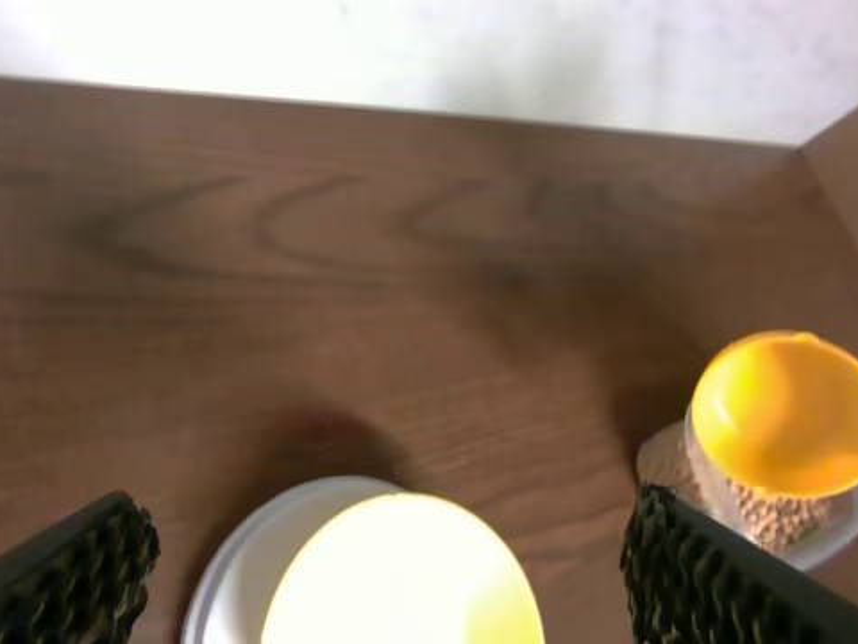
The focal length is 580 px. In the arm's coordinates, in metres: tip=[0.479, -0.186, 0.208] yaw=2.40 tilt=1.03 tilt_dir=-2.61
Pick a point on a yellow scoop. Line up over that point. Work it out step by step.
Yellow scoop: pixel (801, 426)
Going straight down, the gripper lands at: (186, 597)
Offset right in the image ≈ 0.203 m
Offset up in the image ≈ 0.060 m
Image right, in the arm's axes = (cos(yaw), sin(yaw)) = (cos(2.40), sin(2.40)) = (-0.737, 0.675)
Image up, in the arm's axes = (-sin(yaw), cos(yaw)) = (-0.675, -0.737)
Move = offset right * image right + offset up * image up = 0.203 * (-0.737, 0.675) + 0.060 * (-0.675, -0.737) = (-0.190, 0.093) m
Goal = tip + move = (0.479, -0.186) + (-0.190, 0.093) = (0.289, -0.093) m
Distance to move = sqrt((-0.190)^2 + 0.093^2) = 0.212 m
Lined up to begin with (within 0.02 m)? 0.212 >= 0.02, so no
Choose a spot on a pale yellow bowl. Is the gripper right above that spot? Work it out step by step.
Pale yellow bowl: pixel (403, 575)
Going straight down, the gripper lands at: (186, 597)
Offset right in the image ≈ 0.081 m
Offset up in the image ≈ 0.009 m
Image right, in the arm's axes = (cos(yaw), sin(yaw)) = (cos(2.40), sin(2.40)) = (-0.737, 0.675)
Image up, in the arm's axes = (-sin(yaw), cos(yaw)) = (-0.675, -0.737)
Move = offset right * image right + offset up * image up = 0.081 * (-0.737, 0.675) + 0.009 * (-0.675, -0.737) = (-0.066, 0.048) m
Goal = tip + move = (0.479, -0.186) + (-0.066, 0.048) = (0.413, -0.138) m
Distance to move = sqrt((-0.066)^2 + 0.048^2) = 0.082 m
Lined up (within 0.02 m)? 0.082 >= 0.02, so no
